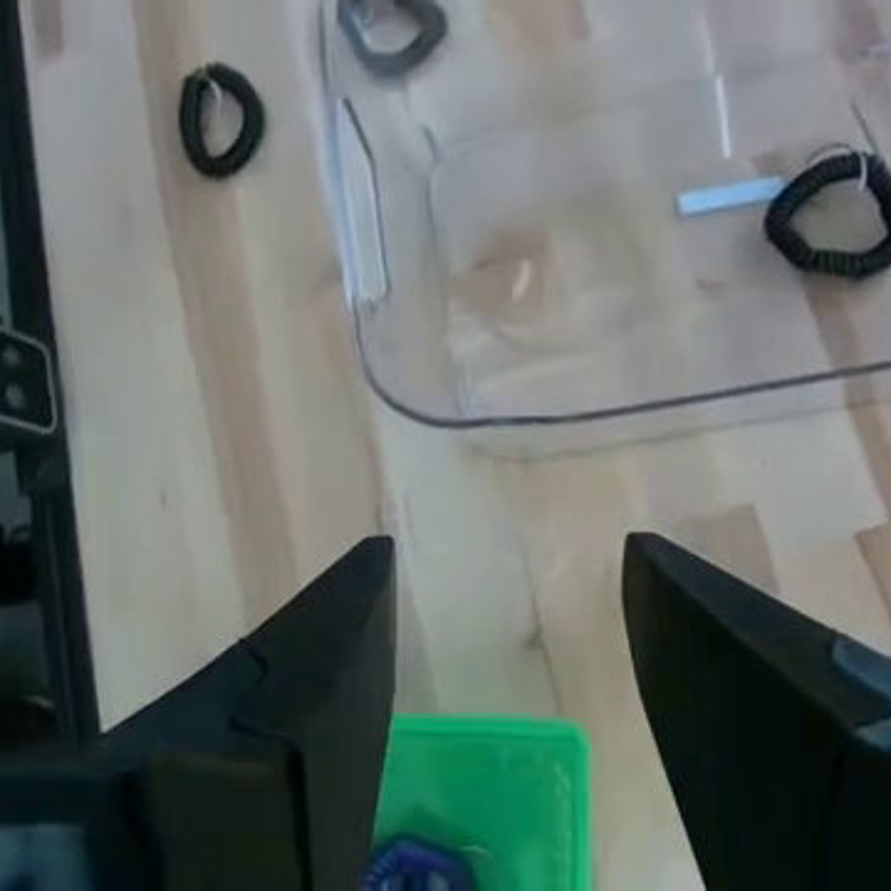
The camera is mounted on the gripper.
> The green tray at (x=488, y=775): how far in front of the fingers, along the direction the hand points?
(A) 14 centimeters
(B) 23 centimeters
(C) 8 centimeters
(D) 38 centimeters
A
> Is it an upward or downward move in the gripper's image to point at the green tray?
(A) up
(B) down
B
